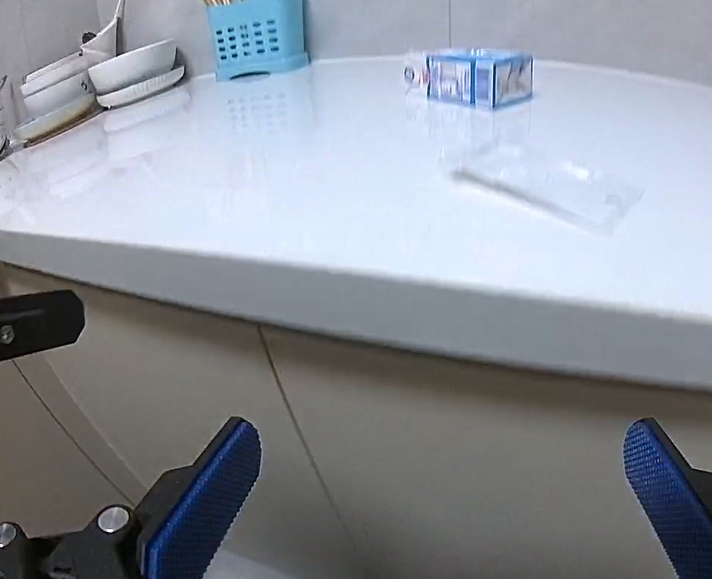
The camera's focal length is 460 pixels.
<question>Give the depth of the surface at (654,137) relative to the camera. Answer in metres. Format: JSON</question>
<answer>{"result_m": 0.288}</answer>
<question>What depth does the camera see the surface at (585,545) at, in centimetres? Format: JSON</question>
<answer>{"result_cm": 28.9}</answer>
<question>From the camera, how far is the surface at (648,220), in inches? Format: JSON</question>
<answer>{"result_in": 7.5}</answer>
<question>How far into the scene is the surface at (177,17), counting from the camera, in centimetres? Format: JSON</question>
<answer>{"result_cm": 74.1}</answer>
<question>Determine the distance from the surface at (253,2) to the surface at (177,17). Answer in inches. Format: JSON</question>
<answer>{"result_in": 10.4}</answer>
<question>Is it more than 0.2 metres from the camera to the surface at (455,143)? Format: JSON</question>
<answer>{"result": true}</answer>
